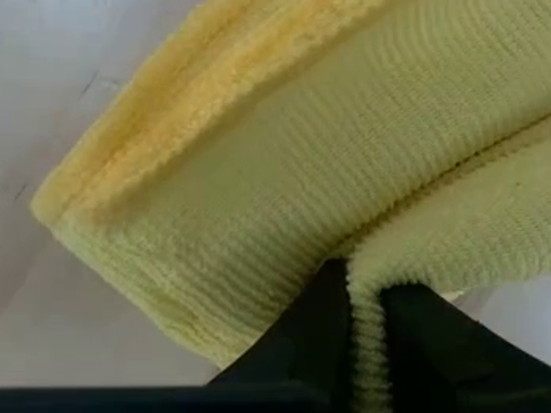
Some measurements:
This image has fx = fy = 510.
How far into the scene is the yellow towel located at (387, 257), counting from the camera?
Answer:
roughly 3.8 in
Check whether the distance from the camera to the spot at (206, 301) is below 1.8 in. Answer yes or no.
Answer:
no
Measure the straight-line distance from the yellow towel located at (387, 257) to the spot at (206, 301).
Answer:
roughly 1.4 in
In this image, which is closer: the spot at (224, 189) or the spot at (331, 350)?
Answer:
the spot at (331, 350)
